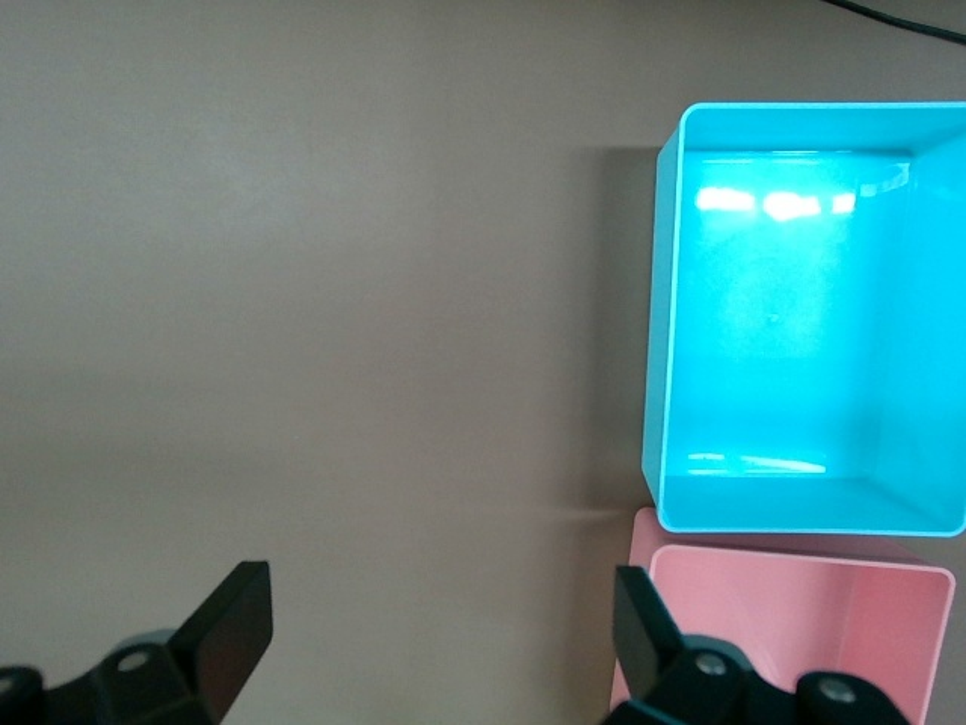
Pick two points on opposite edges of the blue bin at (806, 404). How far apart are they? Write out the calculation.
Physical span: about 32.1 cm
Edges: (804, 104), (804, 532)
Span in the image = 532 - 104 = 428 px
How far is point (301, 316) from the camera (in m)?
0.537
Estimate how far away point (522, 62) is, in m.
0.497
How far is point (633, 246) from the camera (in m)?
0.519
